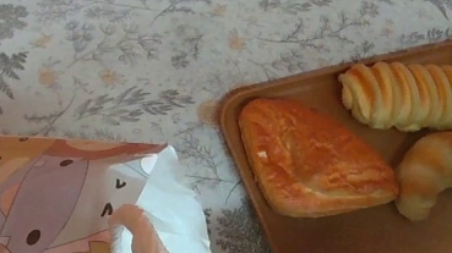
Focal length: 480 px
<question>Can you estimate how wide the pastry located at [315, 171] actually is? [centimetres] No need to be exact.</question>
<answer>About 10 centimetres across.</answer>
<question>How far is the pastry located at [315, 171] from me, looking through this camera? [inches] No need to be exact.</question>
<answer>Around 15 inches.</answer>
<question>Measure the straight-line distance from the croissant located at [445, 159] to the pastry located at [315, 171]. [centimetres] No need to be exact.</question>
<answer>My estimate is 12 centimetres.</answer>
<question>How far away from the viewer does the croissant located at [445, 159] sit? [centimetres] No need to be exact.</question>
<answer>Maybe 40 centimetres.</answer>
